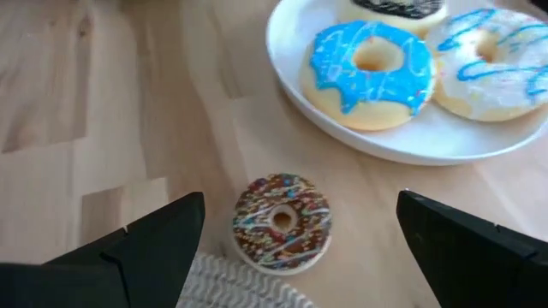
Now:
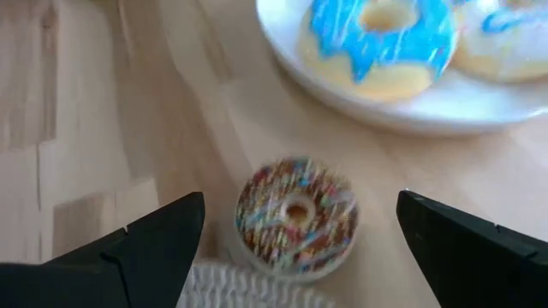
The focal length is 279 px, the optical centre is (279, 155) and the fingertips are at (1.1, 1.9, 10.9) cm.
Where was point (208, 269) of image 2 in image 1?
[205, 258]
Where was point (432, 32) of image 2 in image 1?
[412, 77]
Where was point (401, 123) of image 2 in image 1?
[380, 151]
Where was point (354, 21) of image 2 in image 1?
[349, 59]
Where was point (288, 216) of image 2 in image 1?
[274, 221]
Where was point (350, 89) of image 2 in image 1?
[339, 118]
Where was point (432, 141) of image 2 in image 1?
[406, 168]
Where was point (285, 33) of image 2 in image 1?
[290, 61]
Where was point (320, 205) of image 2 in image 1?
[301, 215]
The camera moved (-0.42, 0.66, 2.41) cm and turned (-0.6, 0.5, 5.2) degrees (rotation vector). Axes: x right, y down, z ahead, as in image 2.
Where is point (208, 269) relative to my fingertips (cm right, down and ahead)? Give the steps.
Same point in image 1: (205, 258)
Lens distortion: small
Corrected for the turn = (205, 258) rotated by (0.6, -0.5, -5.2) degrees = (212, 261)
Disparity in y = 261 - 269 = -8 px, too small to triangulate
Estimated depth ≈ 10.2 cm
Right of the camera = (x - centre x) · depth / focal length = (208 - 279) · 10.2 / 279 = -2.6 cm
Down from the camera = (y - centre y) · depth / focal length = (269 - 155) · 10.2 / 279 = 4.2 cm
From the fingertips = (right, down, depth) - fingertips = (-2.6, 4.2, 10.2) - (1.1, 1.9, 10.9) = (-3.7, 2.3, -0.7) cm
Would the fingertips close on that exact spot? no
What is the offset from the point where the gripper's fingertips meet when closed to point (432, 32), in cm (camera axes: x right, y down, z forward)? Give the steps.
Same point in image 1: (412, 77)
Lens distortion: small
Corrected for the turn = (412, 77) rotated by (0.6, -0.5, -5.2) degrees = (402, 63)
Disparity in y = 63 - 32 = 31 px
Pixels from centre = 63 - 155 = -92 px
Depth = (focal length · move down - pixels from centre · move ahead) / disparity = (279 · 0.66 - (-92) · 2.41) / 31 = (184.14 - (-221.72)) / 31 = 405.86 / 31 = 13.1 cm
Right of the camera ≈ 7.3 cm
Down from the camera ≈ -5.9 cm
From the fingertips = (right, down, depth) - fingertips = (7.3, -5.9, 13.1) - (1.1, 1.9, 10.9) = (6.2, -7.8, 2.2) cm
Would the fingertips close on that exact spot? no
